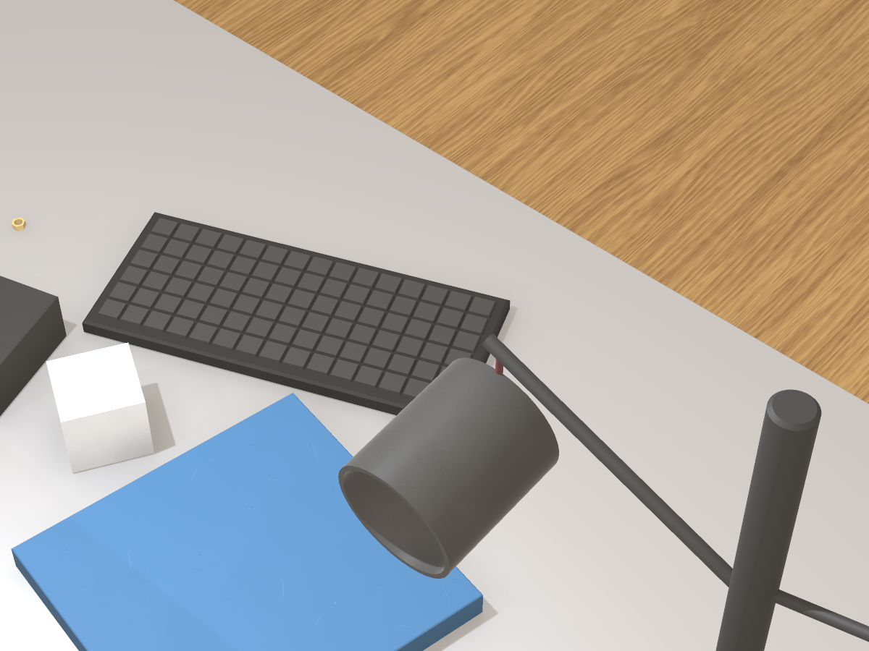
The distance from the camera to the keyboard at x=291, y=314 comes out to 1.39 metres.
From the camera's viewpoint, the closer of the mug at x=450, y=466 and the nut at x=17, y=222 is the mug.
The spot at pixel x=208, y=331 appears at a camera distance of 1.38 metres.
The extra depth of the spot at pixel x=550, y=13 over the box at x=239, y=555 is 1.90 metres.
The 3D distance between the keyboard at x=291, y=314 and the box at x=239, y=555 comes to 0.23 metres.
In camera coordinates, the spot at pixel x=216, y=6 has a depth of 3.15 metres.
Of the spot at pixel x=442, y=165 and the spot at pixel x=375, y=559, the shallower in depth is the spot at pixel x=375, y=559.
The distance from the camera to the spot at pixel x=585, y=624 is 1.22 metres.
